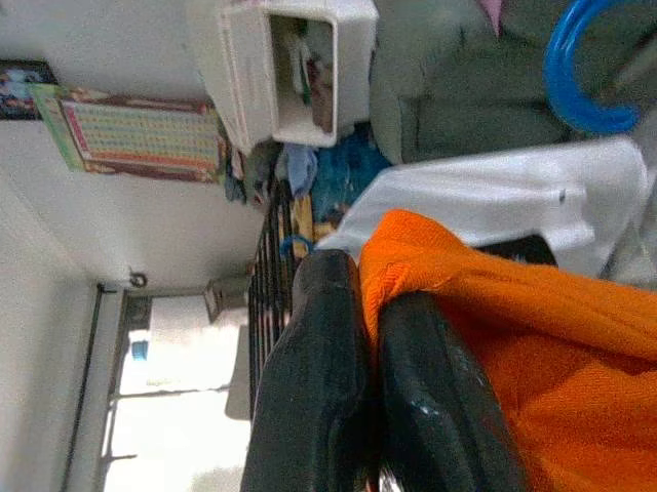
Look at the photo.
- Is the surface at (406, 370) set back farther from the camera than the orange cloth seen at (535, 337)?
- Nope.
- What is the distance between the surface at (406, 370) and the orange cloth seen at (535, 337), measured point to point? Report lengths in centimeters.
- Approximately 4.4 centimeters.
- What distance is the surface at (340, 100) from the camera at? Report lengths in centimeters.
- Approximately 103.6 centimeters.
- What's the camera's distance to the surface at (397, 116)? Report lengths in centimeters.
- Approximately 94.4 centimeters.
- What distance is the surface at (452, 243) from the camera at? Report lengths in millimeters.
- Approximately 88 millimeters.
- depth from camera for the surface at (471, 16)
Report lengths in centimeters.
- Approximately 77.3 centimeters.
